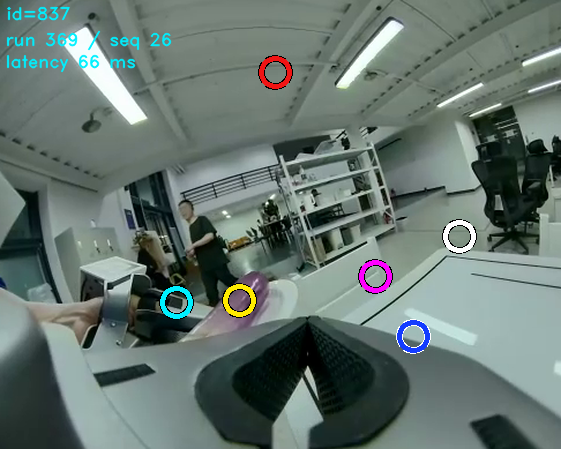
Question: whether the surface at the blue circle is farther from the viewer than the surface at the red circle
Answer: nope

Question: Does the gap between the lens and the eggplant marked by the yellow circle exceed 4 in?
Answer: yep

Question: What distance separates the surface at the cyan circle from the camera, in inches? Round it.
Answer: The photo places the surface at the cyan circle at a depth of 7 in.

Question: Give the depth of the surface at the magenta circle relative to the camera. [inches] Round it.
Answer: Measured from the camera, the surface at the magenta circle is 23 in away.

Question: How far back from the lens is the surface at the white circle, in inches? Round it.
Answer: The distance between the lens and the surface at the white circle is 65 in.

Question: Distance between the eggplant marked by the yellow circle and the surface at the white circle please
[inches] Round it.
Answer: Taking depth into account, the eggplant marked by the yellow circle and the surface at the white circle are 113 in apart.

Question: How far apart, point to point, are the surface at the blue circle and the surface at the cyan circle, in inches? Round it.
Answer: In the real scene, the surface at the blue circle and the surface at the cyan circle are separated by 14 in, point to point.

